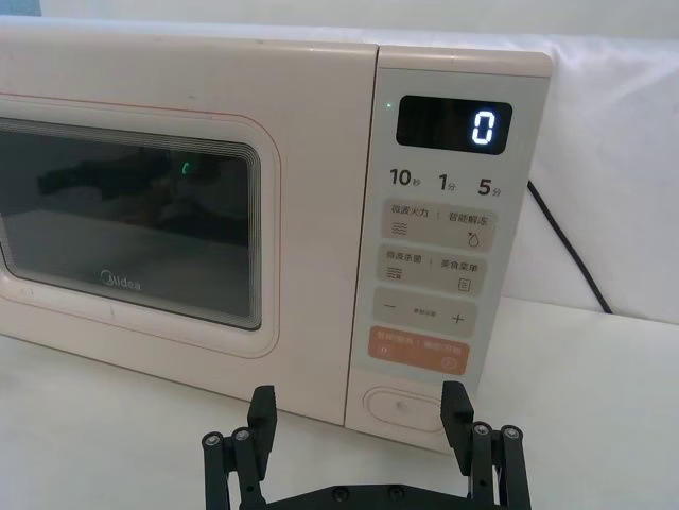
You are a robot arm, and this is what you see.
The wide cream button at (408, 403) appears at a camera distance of 0.271 m.
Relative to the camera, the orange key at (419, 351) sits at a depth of 0.255 m.
